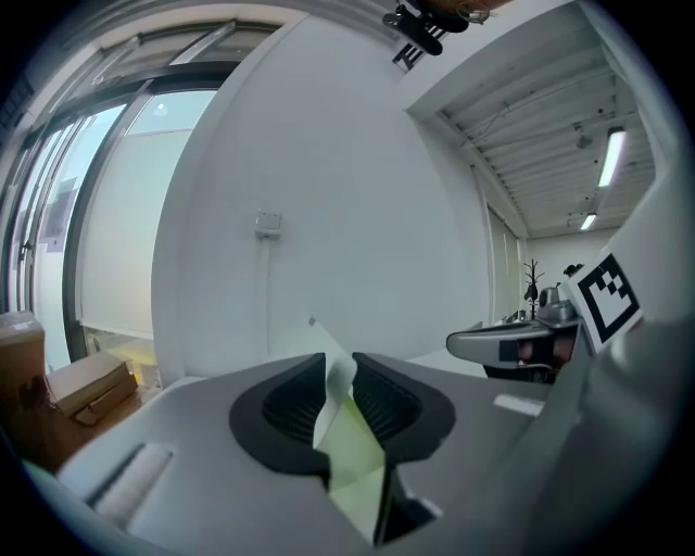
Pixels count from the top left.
1. Give me the depth of pixel (442, 153). (Unit: inches) Tell me briefly.
44.2in or so.
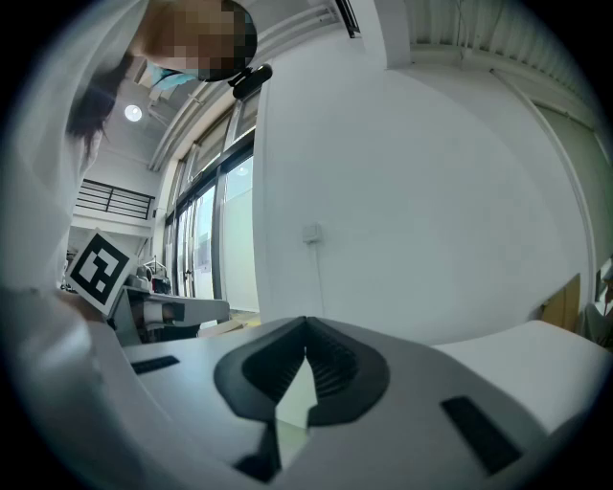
2. Give me the depth of pixel (404, 257). (Unit: inches) Tell me briefly.
19.8in or so.
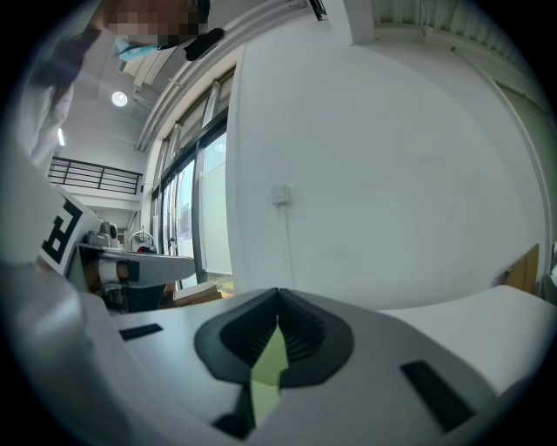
3. Give me the depth of pixel (245, 241). (Unit: inches) Tell me briefly.
27.7in or so.
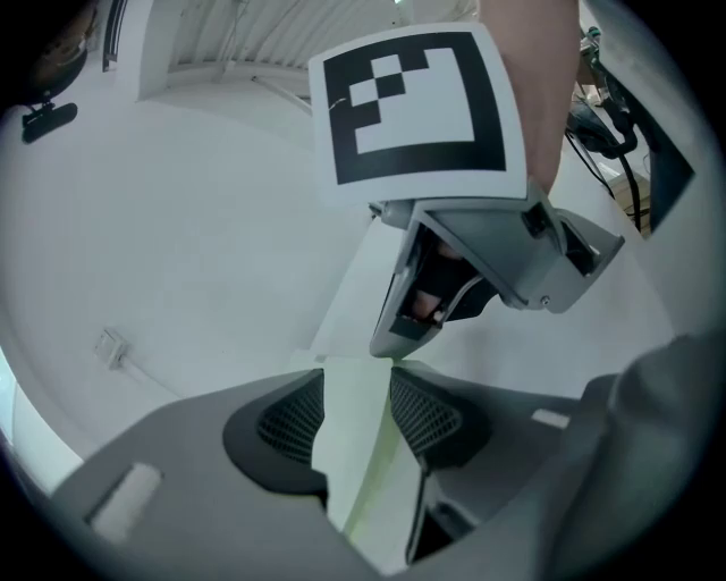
4. Give me the depth of pixel (469, 281). (Unit: inches) Tell me briefly.
3.8in or so.
